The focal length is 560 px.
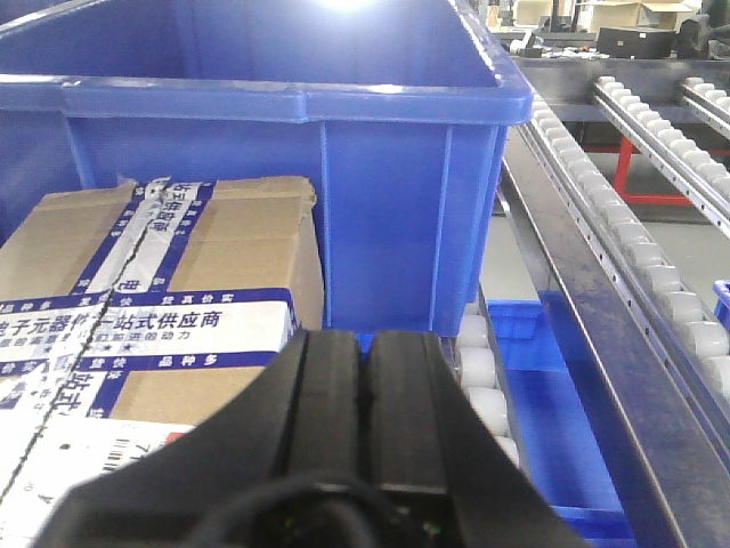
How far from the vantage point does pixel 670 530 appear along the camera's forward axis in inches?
9.73

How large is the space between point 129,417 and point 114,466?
0.02 metres

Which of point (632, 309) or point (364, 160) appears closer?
point (364, 160)

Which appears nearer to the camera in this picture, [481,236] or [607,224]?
[481,236]

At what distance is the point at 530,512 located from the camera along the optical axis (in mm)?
67

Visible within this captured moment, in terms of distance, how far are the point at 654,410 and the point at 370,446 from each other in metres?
0.27

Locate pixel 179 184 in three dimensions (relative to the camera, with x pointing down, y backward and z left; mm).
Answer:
(-38, -328, 100)

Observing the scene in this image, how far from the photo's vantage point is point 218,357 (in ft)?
0.78

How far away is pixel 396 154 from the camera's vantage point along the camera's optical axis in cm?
29.9

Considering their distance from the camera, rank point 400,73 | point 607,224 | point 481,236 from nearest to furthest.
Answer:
point 481,236 → point 607,224 → point 400,73

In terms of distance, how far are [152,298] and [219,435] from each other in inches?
7.88

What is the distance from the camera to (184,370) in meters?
0.23

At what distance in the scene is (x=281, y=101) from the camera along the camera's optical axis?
278 mm

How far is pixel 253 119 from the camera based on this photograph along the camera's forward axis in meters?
0.28

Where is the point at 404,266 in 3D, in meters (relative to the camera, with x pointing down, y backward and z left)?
(0.011, -0.353, -0.033)

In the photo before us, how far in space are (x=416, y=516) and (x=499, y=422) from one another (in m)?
0.34

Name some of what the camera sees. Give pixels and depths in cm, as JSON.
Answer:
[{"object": "taped cardboard box", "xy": [170, 284], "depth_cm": 26.8}]

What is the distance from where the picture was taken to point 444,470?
74 mm
